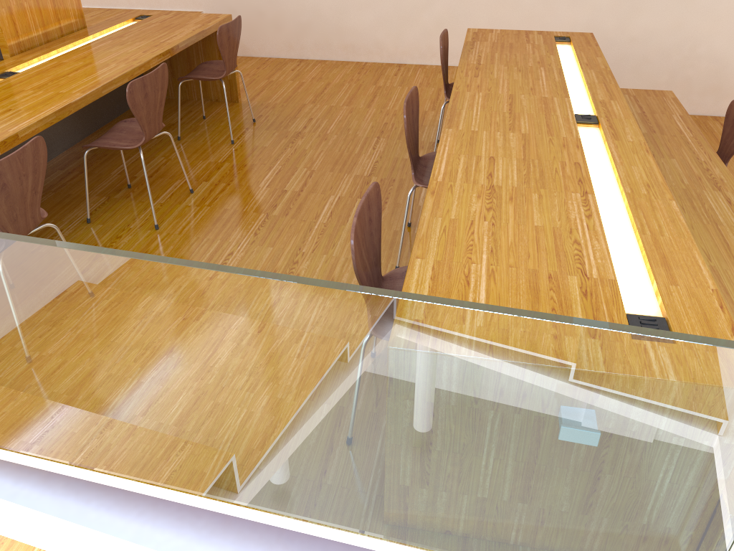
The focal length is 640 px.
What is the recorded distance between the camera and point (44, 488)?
203 centimetres

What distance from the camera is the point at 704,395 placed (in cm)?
117

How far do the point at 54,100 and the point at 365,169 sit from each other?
1620 mm

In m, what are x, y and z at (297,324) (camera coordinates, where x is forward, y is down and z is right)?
(1.34, 0.10, -0.15)

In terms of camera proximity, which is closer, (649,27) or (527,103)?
(527,103)

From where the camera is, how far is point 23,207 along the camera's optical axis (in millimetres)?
2166

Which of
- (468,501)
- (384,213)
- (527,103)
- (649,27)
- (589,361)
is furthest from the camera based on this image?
(649,27)

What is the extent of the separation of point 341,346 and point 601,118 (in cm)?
178

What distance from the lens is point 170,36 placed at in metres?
3.82

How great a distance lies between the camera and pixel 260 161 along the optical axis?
3754 millimetres

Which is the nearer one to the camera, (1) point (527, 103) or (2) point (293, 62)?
(1) point (527, 103)

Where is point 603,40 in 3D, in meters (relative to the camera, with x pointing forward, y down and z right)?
(5.19, -1.92, 1.93)

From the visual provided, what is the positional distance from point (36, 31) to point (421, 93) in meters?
2.61

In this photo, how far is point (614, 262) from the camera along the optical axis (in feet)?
5.57

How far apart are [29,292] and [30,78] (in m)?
2.05

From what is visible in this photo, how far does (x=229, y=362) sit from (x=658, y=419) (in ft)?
2.98

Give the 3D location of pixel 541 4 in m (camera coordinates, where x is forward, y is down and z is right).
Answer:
(5.13, -2.19, 1.41)

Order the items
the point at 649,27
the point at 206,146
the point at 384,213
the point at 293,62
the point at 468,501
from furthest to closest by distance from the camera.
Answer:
the point at 293,62 → the point at 649,27 → the point at 206,146 → the point at 384,213 → the point at 468,501

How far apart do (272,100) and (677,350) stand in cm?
406

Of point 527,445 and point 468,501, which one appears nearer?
point 527,445

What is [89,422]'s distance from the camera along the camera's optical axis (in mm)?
1724

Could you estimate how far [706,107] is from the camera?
532 cm

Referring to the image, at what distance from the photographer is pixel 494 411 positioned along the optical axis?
132 centimetres
